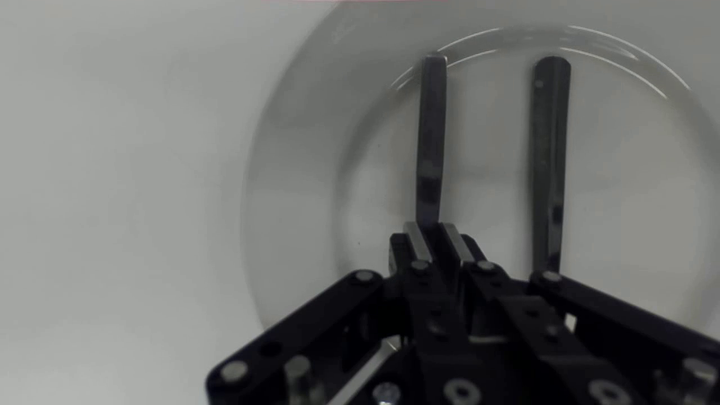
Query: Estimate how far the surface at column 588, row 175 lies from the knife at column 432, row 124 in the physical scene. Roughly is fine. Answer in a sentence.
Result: The distance of the knife at column 432, row 124 from the surface at column 588, row 175 is about 8 cm.
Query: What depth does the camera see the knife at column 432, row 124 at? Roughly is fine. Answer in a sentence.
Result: From the viewpoint of this photo, the knife at column 432, row 124 is 17 cm away.
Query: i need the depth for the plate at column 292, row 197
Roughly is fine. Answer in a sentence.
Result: The distance between the camera and the plate at column 292, row 197 comes out to 20 cm.
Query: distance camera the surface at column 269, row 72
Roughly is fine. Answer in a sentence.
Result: Seen from the camera, the surface at column 269, row 72 lies at a depth of 19 cm.
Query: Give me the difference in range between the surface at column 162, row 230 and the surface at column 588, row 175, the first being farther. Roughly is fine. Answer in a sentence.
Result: The additional distance from the camera to the surface at column 162, row 230, beyond the surface at column 588, row 175, is 3 cm.
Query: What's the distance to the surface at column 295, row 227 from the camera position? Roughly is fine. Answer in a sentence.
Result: The surface at column 295, row 227 is at a depth of 20 cm.
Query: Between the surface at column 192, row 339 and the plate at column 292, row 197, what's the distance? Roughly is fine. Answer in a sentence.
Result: The surface at column 192, row 339 and the plate at column 292, row 197 sit about 10 cm from each other.
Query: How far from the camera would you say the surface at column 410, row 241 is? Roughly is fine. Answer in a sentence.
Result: The surface at column 410, row 241 appears at a camera distance of 15 cm.
